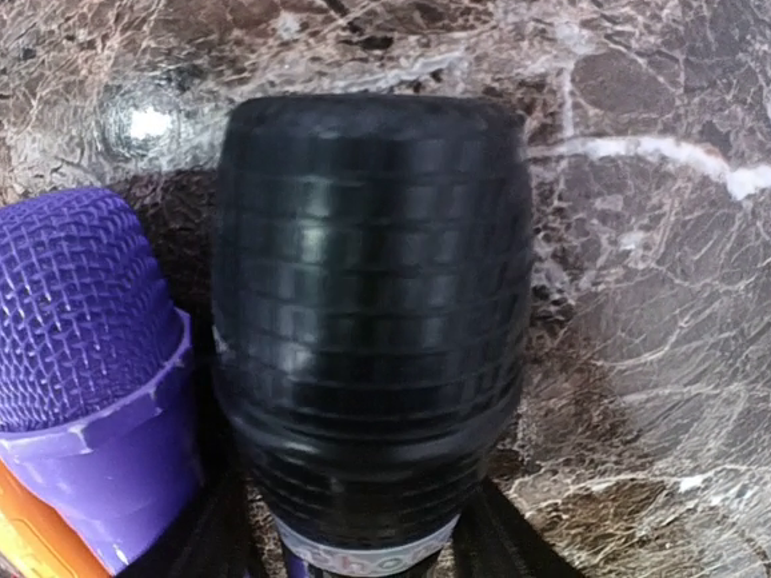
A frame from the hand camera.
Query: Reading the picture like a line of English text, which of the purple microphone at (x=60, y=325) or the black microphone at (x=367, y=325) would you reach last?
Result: the black microphone
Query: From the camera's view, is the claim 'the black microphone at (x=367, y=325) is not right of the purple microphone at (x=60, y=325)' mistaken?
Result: yes
